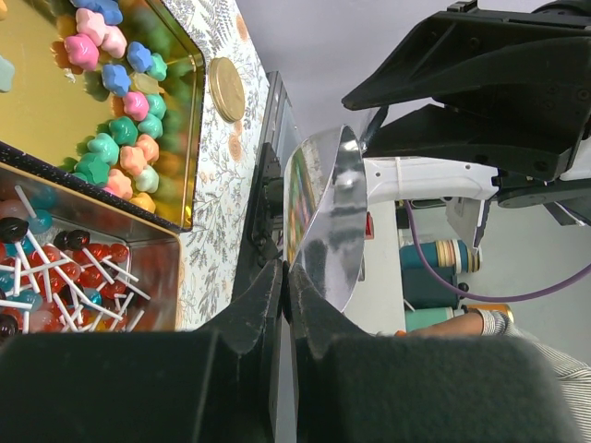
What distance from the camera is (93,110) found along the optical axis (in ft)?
0.870

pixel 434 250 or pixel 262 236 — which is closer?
pixel 262 236

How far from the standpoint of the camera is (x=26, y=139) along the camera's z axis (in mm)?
213

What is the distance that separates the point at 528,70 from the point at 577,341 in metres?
2.969

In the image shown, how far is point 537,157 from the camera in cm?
20.8

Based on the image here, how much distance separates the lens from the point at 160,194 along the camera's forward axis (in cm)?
30.6

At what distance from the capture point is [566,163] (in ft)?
0.687

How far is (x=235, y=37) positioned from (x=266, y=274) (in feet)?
1.715

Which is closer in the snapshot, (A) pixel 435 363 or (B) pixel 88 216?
(A) pixel 435 363

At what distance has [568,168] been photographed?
0.213 meters

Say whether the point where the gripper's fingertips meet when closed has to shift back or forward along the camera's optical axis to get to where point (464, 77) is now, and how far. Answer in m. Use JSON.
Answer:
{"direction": "forward", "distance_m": 0.046}

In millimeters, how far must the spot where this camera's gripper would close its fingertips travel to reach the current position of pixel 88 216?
146

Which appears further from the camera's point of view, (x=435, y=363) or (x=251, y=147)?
(x=251, y=147)

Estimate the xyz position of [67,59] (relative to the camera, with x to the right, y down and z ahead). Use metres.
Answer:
(-0.152, -0.114, 0.247)

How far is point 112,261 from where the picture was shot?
0.257 meters

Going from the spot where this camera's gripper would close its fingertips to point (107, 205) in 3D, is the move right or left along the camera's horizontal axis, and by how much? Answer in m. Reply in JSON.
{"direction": "left", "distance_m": 0.103}

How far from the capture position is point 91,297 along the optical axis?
9.09 inches

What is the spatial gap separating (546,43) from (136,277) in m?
0.289

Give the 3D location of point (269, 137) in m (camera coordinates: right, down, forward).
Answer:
(-0.034, -0.155, 0.646)

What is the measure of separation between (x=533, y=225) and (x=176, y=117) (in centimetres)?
321.5

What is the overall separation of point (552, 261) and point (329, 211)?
3.195 metres

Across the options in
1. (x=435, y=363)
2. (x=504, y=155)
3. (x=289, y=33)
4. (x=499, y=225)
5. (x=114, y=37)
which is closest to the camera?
(x=435, y=363)

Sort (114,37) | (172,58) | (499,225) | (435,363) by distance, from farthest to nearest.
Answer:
(499,225) > (172,58) > (114,37) > (435,363)

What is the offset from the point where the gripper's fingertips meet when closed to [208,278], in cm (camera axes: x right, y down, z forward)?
(-8.7, 4.1, 25.3)

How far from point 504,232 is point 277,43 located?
9.244 ft

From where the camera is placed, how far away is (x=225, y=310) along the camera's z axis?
94mm

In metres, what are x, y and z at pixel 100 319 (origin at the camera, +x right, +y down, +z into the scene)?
(-0.124, 0.063, 0.237)
